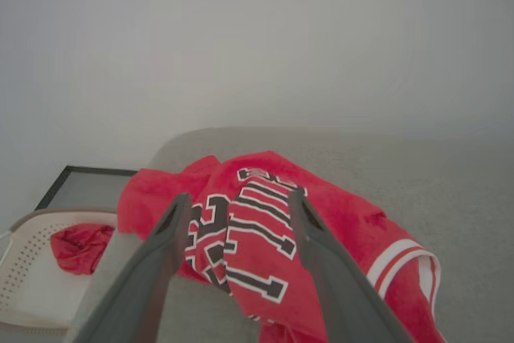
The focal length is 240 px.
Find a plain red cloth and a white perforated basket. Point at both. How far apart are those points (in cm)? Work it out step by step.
Plain red cloth: pixel (77, 246), depth ≈ 52.2 cm
White perforated basket: pixel (18, 284), depth ≈ 49.7 cm
Offset in the image plane ≈ 14.6 cm
Depth offset = 52.2 - 49.7 = 2.5 cm
Distance = √(offset in the image plane² + depth offset²) = √(14.6² + 2.5²) = 14.8 cm
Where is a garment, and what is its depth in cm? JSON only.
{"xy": [348, 225], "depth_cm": 20.4}
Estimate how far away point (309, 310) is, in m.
0.133
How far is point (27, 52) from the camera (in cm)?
50.7
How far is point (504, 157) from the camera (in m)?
0.343
